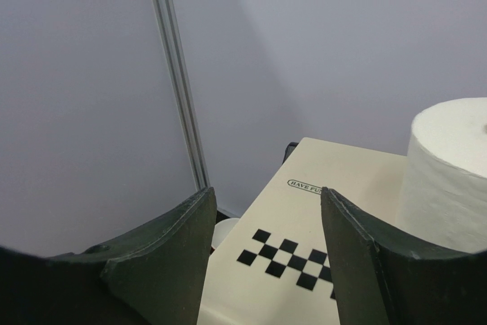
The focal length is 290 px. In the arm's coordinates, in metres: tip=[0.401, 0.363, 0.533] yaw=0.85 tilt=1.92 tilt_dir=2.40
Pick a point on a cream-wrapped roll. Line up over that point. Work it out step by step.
Cream-wrapped roll: at (480, 197)
Going straight down, the gripper lands at: (276, 297)
Offset right in the picture ≈ 0.097 m
Offset up in the picture ≈ -0.016 m, after correcting for the viewing angle (in raw pixels, the point is above the landing spot)
Picture right, in the arm's axes = (cos(yaw), sin(yaw)) = (cos(0.85), sin(0.85)) = (0.660, 0.751)
Picture up, in the arm's axes = (-sin(yaw), cos(yaw)) = (-0.751, 0.660)
Move = offset right * picture right + offset up * picture up = 0.097 * (0.660, 0.751) + (-0.016) * (-0.751, 0.660) = (0.076, 0.062) m
New position = tip + move = (0.401, 0.363) + (0.076, 0.062) = (0.477, 0.425) m
Distance to move = sqrt(0.076^2 + 0.062^2) = 0.098 m
Already lined up (within 0.02 m)? 0.098 >= 0.02, so no
